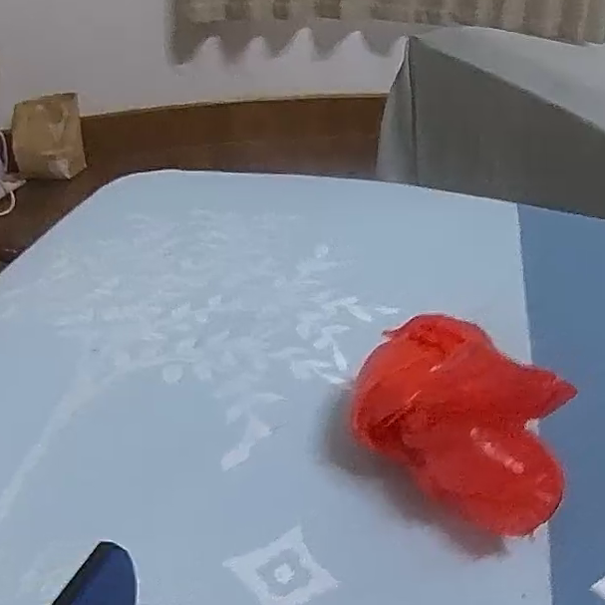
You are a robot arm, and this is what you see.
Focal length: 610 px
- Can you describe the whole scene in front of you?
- A crumpled red plastic bag lies on a light blue table decorated with a white leafy pattern. Behind the table are a pale wall with the bottom of a curtain, a large grey covered object, and a brown paper bag off to the left.
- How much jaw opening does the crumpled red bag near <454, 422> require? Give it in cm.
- ~4.8 cm.
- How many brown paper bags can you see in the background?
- There is one brown paper bag in the background.
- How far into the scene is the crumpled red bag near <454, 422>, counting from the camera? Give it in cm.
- ~16.8 cm.
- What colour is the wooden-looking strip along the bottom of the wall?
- The strip along the bottom of the wall is brown.
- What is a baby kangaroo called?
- A joey.
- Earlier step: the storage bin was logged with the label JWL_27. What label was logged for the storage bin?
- The storage bin was logged with the label JWL_27.
